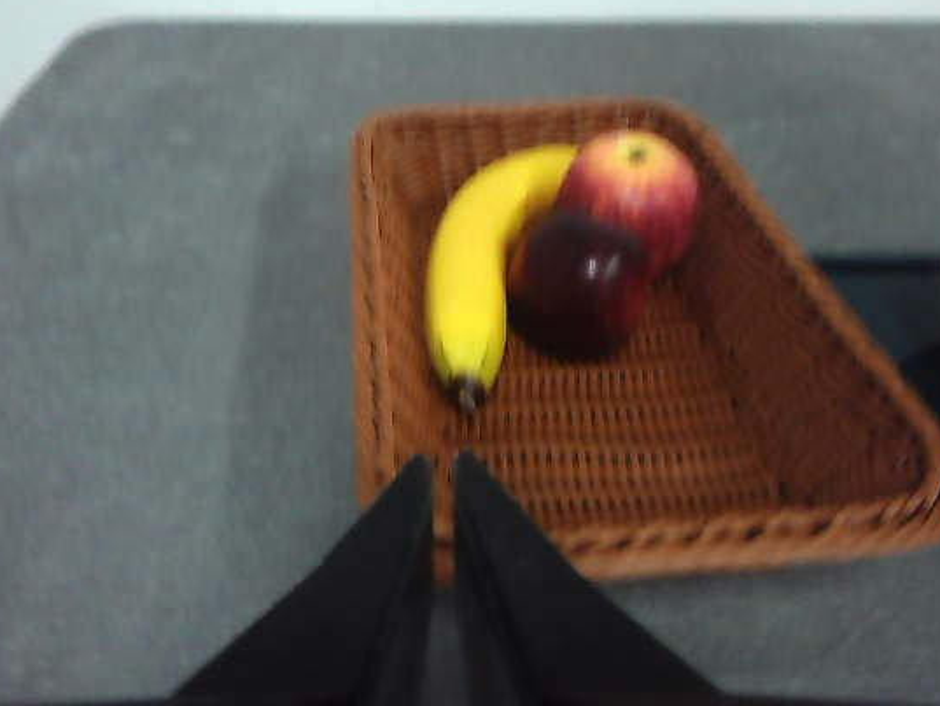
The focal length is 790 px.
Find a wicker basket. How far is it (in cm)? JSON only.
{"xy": [643, 393], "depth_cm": 35.1}
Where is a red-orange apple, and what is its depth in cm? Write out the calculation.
Pixel: (636, 188)
Endpoints: (580, 149), (694, 234)
Size in the image = sqrt((694 - 580)**2 + (234 - 149)**2) = 142 px
Physical size ~ 6.8 cm
Depth = focal length * physical size / size in the image = 790 * 6.8 / 142 = 37.8 cm
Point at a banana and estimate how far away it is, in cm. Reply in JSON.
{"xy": [475, 267], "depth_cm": 35.5}
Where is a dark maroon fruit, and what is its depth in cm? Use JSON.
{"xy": [578, 286], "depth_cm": 33.4}
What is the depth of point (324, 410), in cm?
35.4
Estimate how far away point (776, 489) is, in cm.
31.2
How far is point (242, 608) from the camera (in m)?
0.283
